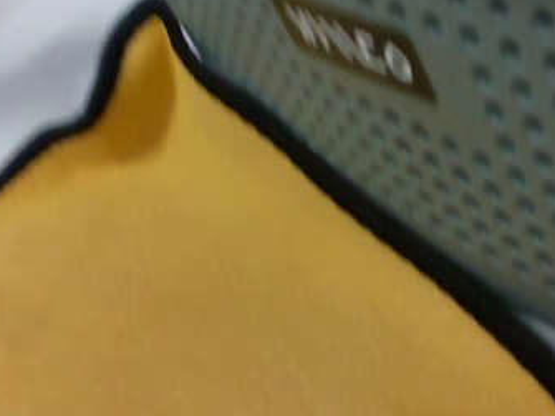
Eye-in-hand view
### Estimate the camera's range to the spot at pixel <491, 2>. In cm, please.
19.3 cm.

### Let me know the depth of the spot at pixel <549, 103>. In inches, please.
8.2 in.

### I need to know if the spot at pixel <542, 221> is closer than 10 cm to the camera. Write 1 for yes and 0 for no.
0

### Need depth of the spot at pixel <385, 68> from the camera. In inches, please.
9.8 in.

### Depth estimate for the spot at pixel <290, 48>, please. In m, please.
0.285 m.

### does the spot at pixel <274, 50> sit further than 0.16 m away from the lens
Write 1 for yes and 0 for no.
1

